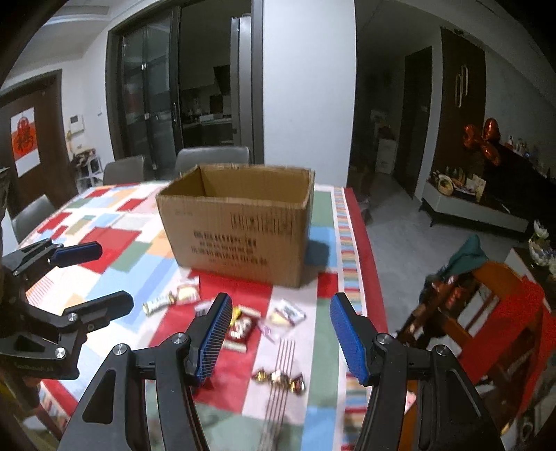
Input: How far are pixel (249, 279) and pixel (218, 292) from each other?
Options: 5.7 centimetres | 2.9 centimetres
Output: 5.7 centimetres
Input: Does pixel (198, 121) sit beyond the 130 centimetres mark from the camera?
Options: No | Yes
Output: Yes
Input: Pixel (312, 88) is how far from the camera?
Options: 60.8 centimetres | 110.3 centimetres
Output: 110.3 centimetres
Input: How far from the camera would you say pixel (218, 292) is?
Options: 8.4 centimetres | 16.7 centimetres | 4.2 centimetres | 33.3 centimetres
Output: 33.3 centimetres
Input: Determine whether pixel (135, 109) or pixel (377, 360) is closer to the camera.
Options: pixel (377, 360) | pixel (135, 109)
Output: pixel (377, 360)
Input: For this image, determine the depth of pixel (249, 279).
Options: 34.6 centimetres | 53.6 centimetres
Output: 34.6 centimetres
